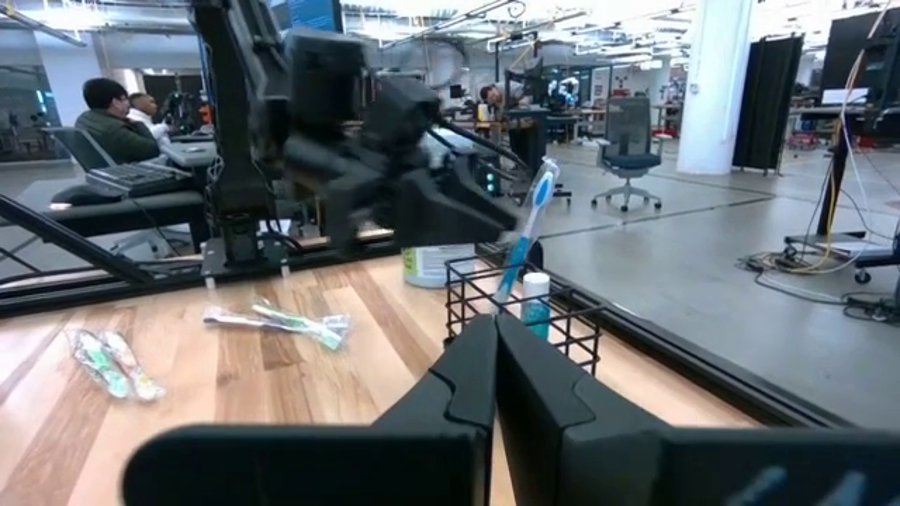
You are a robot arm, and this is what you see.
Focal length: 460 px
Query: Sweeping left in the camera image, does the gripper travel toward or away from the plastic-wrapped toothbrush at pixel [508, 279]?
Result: away from
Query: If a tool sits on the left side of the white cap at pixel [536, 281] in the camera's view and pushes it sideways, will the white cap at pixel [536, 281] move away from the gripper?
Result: yes
